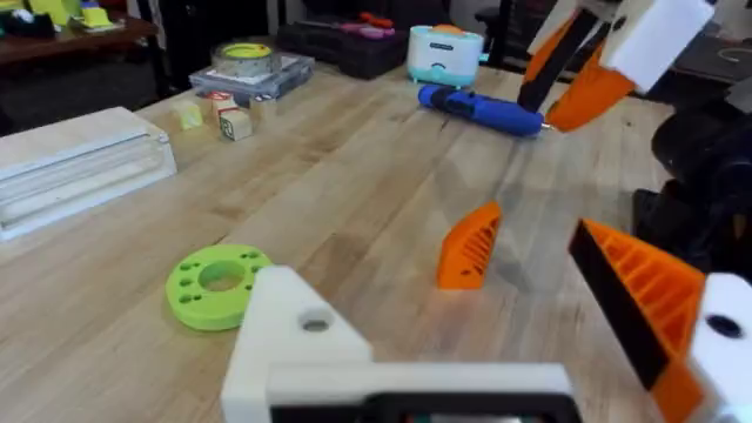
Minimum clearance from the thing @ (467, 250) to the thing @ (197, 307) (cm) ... 14.8 centimetres
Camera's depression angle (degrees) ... 36 deg
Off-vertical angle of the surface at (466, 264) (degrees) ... 0 deg
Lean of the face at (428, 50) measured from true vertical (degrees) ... 2 deg
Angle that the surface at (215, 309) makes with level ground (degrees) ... 8 deg
